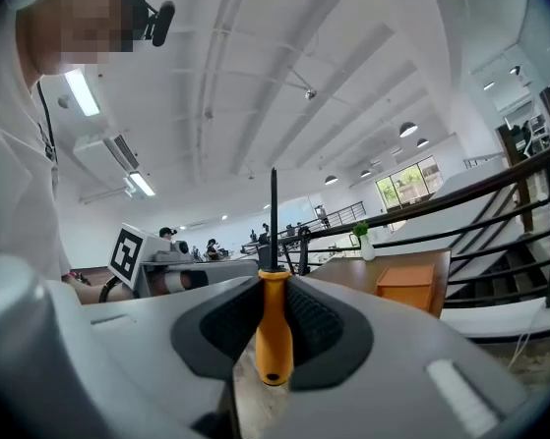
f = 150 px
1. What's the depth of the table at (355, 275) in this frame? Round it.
approx. 93 cm
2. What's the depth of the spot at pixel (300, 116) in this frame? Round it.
approx. 357 cm
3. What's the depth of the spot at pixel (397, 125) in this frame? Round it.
approx. 434 cm
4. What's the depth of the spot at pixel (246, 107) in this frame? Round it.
approx. 269 cm
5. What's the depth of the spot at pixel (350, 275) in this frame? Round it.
approx. 96 cm
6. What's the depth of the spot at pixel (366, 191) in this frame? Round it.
approx. 675 cm
